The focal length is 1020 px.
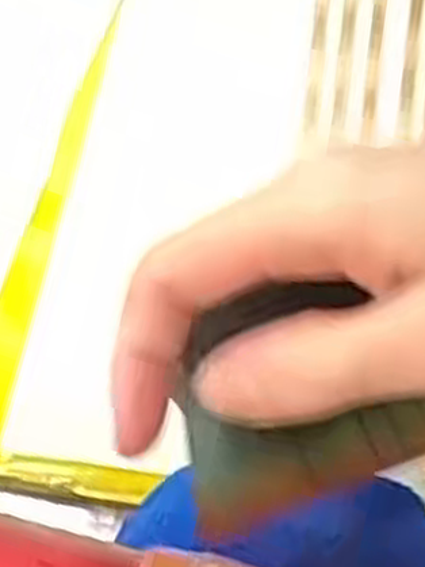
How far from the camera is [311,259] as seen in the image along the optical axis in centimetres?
22.8

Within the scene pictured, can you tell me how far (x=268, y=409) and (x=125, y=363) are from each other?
0.036 meters

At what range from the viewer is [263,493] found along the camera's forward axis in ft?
0.799

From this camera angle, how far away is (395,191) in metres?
0.220

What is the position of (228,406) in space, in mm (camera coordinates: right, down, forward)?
(4, 29, 243)

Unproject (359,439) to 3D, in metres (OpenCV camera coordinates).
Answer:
(0.036, 0.038, 0.249)

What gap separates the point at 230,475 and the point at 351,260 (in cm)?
6.0

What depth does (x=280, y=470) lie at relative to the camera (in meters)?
0.246

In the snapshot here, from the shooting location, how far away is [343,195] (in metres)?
0.223

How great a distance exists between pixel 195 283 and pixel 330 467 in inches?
2.19

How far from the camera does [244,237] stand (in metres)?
0.232

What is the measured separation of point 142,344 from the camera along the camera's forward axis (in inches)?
9.55

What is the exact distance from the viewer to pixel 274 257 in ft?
0.759

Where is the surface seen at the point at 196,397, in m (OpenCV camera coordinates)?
(-0.004, 0.027, 0.247)

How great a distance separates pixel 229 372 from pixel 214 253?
28mm

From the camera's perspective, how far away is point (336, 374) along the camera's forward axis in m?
0.221

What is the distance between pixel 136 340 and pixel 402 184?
72 millimetres
